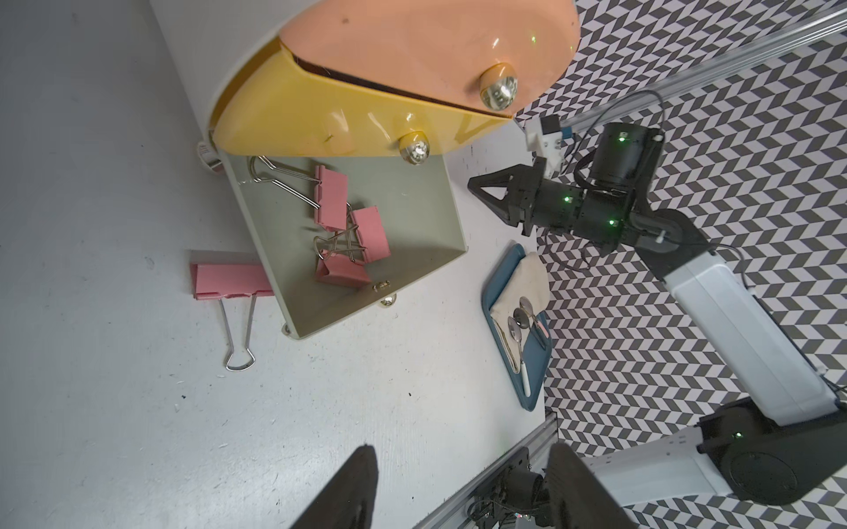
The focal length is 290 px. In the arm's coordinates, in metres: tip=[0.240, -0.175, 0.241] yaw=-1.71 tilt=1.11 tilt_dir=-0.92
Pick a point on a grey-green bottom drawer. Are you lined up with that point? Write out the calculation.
Grey-green bottom drawer: at (412, 205)
Going straight down, the gripper lands at: (447, 450)
Offset right in the image ≈ 0.150 m (measured parallel to the ground, though from here the point appears left of the landing spot)
Offset up in the image ≈ 0.185 m
Image right, in the arm's axes = (cos(yaw), sin(yaw)) = (cos(-1.71), sin(-1.71)) = (-0.139, -0.990)
Image up, in the arm's axes = (-sin(yaw), cos(yaw)) = (0.990, -0.139)
Move = offset right * image right + offset up * image up = 0.150 * (-0.139, -0.990) + 0.185 * (0.990, -0.139) = (0.162, -0.174) m
New position = tip + move = (0.240, -0.175) + (0.162, -0.174) = (0.402, -0.349) m
Distance to move = sqrt(0.162^2 + (-0.174)^2) = 0.238 m
Lined up (within 0.02 m)? 0.238 >= 0.02, so no
